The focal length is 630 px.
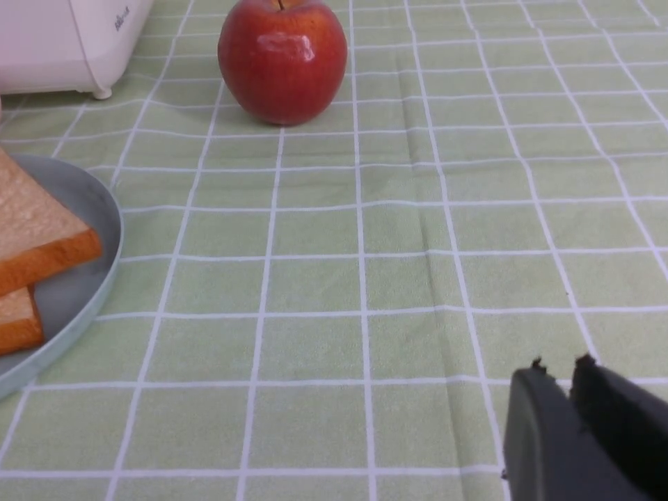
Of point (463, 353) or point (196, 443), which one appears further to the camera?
point (463, 353)

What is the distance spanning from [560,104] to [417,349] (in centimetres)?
23.6

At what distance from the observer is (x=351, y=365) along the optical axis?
0.269 m

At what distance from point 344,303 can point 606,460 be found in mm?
212

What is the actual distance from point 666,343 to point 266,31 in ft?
0.873

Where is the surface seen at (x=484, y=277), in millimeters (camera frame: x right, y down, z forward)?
(73, 13, 307)

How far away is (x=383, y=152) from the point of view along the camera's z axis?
391mm

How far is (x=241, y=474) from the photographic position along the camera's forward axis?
0.233m

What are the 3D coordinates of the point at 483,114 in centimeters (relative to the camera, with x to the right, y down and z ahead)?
(9.8, -9.0, 42.2)

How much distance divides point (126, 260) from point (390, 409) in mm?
158

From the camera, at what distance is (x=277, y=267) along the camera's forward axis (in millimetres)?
317

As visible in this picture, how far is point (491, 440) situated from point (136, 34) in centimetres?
39.2

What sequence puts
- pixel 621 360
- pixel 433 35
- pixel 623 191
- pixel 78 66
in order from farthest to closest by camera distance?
pixel 433 35, pixel 78 66, pixel 623 191, pixel 621 360

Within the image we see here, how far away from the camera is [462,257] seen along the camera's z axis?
0.318 metres

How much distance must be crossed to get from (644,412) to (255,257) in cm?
24.7

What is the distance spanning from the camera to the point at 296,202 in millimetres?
357

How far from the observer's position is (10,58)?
0.404m

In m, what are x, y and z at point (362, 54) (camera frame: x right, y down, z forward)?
(0.022, -0.152, 0.494)

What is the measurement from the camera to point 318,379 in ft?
0.866

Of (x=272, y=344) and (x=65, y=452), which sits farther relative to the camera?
(x=272, y=344)

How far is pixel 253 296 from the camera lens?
302 mm

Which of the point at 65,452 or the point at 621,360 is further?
the point at 621,360

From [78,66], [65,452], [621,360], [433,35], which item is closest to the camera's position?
[65,452]
